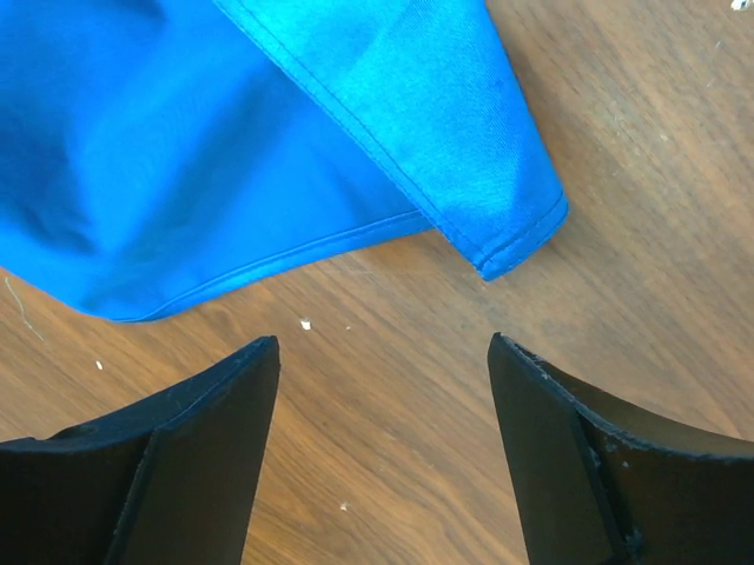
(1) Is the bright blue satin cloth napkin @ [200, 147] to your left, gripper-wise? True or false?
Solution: True.
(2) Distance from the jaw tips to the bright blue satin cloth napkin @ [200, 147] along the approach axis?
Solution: 6.6 cm.
